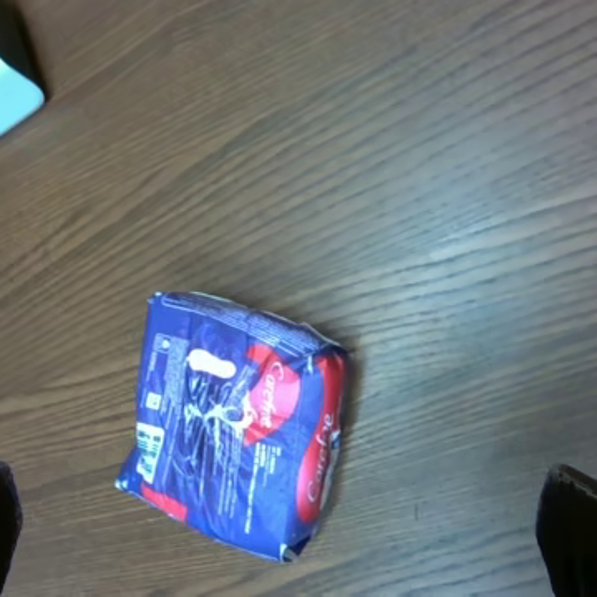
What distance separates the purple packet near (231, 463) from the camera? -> 29.1 cm
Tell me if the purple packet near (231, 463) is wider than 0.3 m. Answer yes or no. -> no
